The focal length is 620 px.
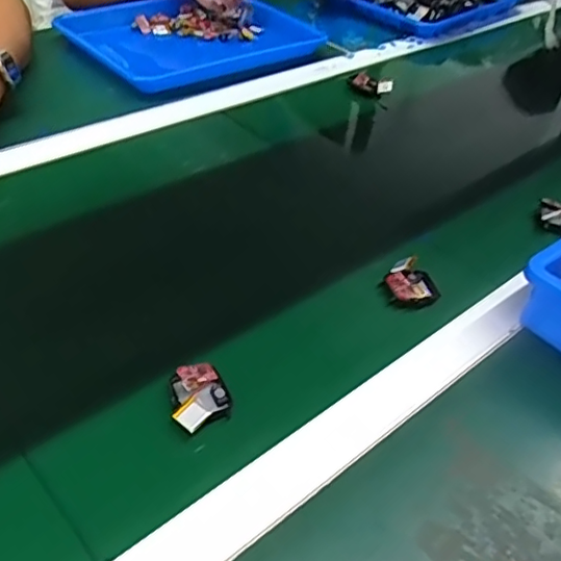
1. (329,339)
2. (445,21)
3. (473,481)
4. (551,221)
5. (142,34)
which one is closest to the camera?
(473,481)

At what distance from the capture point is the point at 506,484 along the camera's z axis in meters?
0.416

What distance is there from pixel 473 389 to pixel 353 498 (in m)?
0.150

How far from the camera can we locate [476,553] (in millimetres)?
376

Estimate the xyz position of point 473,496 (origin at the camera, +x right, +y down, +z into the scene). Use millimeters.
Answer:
(126, 142, 405)

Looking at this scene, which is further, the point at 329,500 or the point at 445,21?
the point at 445,21

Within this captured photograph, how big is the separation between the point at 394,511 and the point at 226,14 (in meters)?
0.832

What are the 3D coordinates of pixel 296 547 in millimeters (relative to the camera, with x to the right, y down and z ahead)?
(9, 156, 356)

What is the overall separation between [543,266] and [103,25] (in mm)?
702

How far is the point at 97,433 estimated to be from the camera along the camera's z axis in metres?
0.400

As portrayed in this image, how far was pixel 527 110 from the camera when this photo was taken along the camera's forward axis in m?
1.893

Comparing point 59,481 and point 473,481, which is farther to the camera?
point 473,481

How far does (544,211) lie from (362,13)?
21.39 inches

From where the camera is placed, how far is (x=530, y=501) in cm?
40.9

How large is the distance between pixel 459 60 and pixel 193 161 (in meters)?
0.825

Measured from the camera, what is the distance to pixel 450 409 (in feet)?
1.510

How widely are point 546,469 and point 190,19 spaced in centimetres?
80.0

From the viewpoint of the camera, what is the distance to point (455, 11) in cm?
104.6

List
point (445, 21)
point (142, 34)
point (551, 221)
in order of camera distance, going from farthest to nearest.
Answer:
1. point (445, 21)
2. point (142, 34)
3. point (551, 221)

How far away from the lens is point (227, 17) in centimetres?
98.2

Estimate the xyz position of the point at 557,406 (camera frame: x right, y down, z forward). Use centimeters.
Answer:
(21.3, 9.7, 48.2)

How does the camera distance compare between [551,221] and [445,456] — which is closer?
[445,456]

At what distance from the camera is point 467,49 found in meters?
1.194
